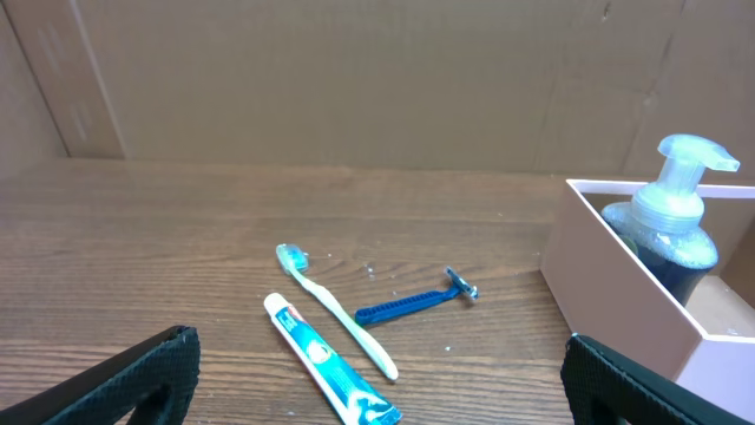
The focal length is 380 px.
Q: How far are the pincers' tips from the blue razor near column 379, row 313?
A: around 23.3 centimetres
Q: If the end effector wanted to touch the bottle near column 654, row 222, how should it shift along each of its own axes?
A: right: 18.9 centimetres, then down: 4.8 centimetres, then forward: 16.1 centimetres
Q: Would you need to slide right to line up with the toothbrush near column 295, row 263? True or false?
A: false
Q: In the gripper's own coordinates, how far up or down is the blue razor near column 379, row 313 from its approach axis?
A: down: 14.5 centimetres
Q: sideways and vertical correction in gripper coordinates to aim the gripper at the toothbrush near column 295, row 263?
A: left: 8.3 centimetres, then down: 14.0 centimetres
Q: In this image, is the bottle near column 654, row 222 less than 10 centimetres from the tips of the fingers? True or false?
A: false
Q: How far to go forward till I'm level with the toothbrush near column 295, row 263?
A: around 24.9 centimetres
